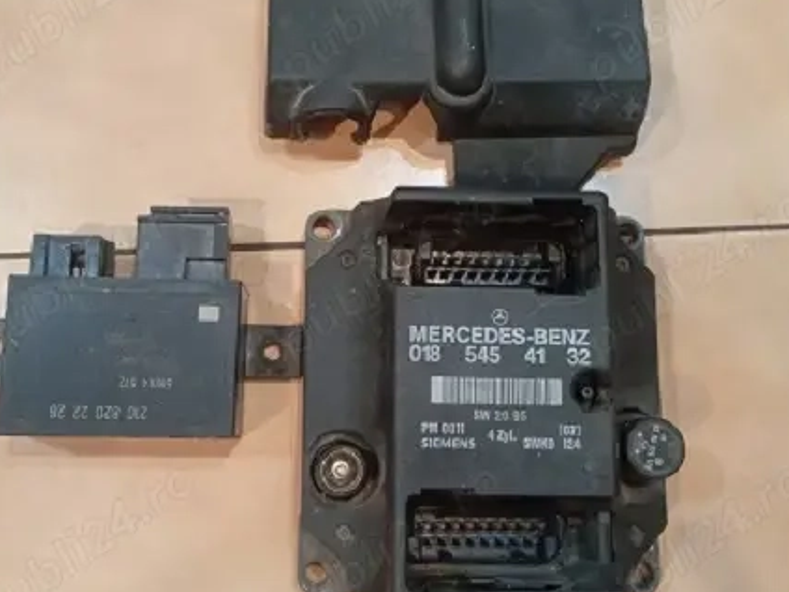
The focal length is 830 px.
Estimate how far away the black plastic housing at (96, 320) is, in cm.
32.1
